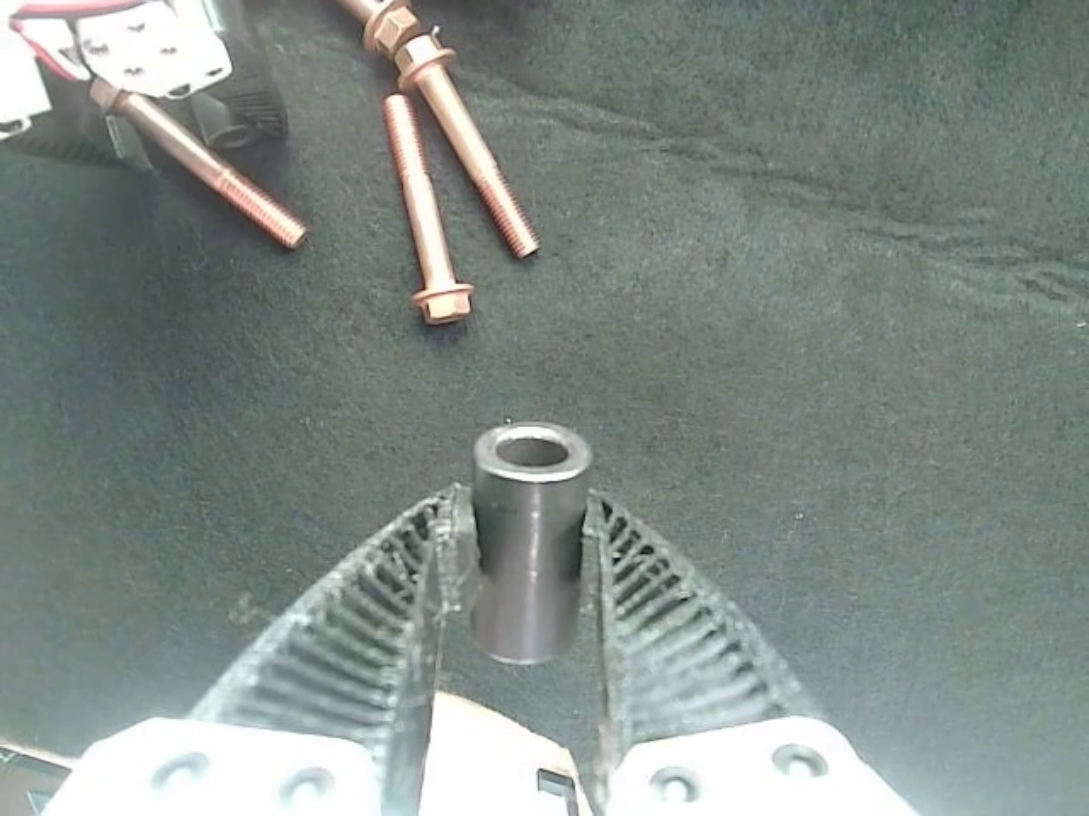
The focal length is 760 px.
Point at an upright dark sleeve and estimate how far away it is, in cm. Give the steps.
Position in the image: (531, 561)
Opposite edges: (533, 422), (533, 663)
Size in the image = 663 − 422 = 241 px
True size ≈ 4.3 cm
Distance = focal length × true size / size in the image = 760 × 4.3 / 241 = 13.6 cm
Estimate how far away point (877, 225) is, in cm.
26.9
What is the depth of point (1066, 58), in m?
0.271
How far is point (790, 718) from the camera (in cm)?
8.4
